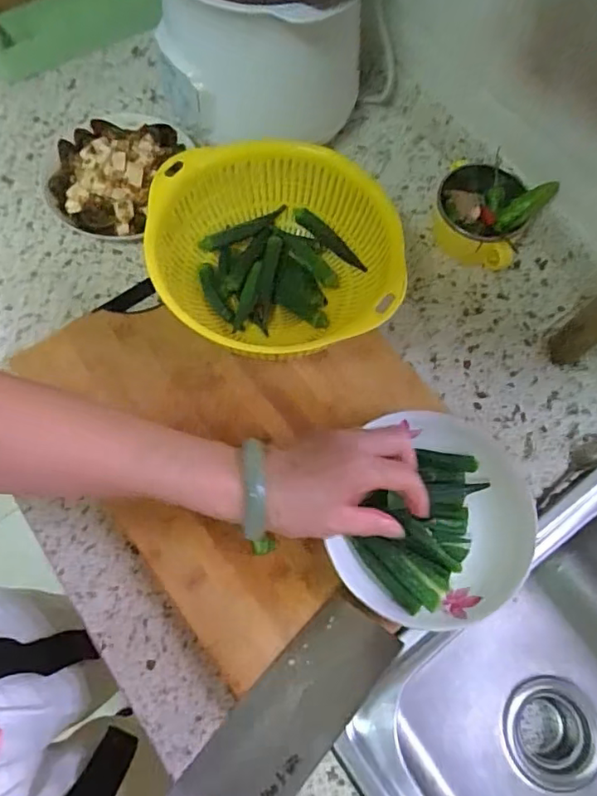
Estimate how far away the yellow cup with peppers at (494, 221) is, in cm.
58.5
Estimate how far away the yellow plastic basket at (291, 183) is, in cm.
50.6
